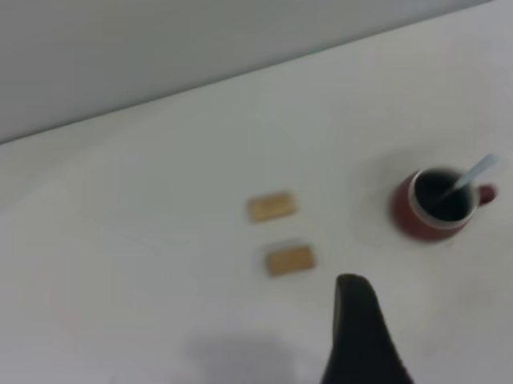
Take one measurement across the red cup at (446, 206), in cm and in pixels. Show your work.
Real size ≈ 8.7 cm
Endpoints: (414, 172), (464, 226)
Size in the image = √((464 - 414)² + (226 - 172)²) = 74 px
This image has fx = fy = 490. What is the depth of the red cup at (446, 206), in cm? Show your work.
Distance = focal length · real size / size in the image = 490 · 8.7 / 74 = 57.6 cm
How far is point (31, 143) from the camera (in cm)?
73.7
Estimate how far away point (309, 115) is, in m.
0.737
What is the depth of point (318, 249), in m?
0.674
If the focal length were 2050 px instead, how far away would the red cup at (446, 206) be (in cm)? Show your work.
Distance = focal length · real size / size in the image = 2050 · 8.7 / 74 = 241.0 cm
